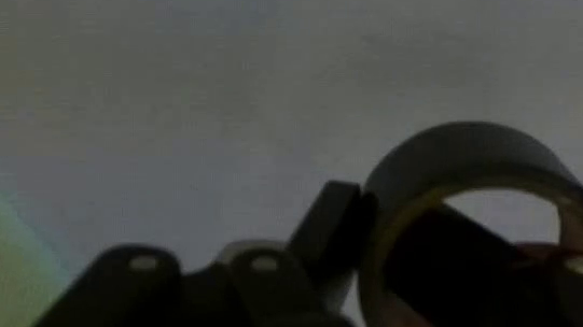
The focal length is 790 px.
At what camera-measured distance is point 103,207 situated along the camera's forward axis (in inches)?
10.58

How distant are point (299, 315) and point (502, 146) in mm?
67

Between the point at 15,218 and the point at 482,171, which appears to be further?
the point at 15,218

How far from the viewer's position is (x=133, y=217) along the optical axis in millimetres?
269

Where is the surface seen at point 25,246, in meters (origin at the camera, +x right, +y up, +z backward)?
(-0.096, -0.030, -0.280)

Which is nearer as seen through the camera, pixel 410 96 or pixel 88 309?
pixel 88 309

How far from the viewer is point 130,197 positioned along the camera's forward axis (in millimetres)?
266

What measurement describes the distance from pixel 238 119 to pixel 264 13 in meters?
0.04

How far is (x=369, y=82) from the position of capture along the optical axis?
237mm

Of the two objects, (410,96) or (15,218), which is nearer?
(410,96)

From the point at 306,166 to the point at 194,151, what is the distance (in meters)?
0.04

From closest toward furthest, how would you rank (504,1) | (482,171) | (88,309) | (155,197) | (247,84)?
(88,309) < (482,171) < (504,1) < (247,84) < (155,197)

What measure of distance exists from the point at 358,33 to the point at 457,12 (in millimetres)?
28

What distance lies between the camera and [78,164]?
26.3cm

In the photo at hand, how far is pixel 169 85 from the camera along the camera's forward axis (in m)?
0.25

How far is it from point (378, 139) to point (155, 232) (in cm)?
8.4

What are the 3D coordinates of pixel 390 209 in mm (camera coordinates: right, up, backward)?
(18, -8, -149)

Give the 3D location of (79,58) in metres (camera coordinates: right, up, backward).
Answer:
(-0.068, 0.033, -0.246)

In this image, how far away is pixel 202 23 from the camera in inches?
9.28

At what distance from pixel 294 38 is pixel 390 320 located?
0.14 meters

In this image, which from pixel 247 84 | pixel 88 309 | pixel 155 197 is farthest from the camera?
pixel 155 197

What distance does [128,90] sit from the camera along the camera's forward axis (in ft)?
0.81

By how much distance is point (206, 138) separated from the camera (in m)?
0.25
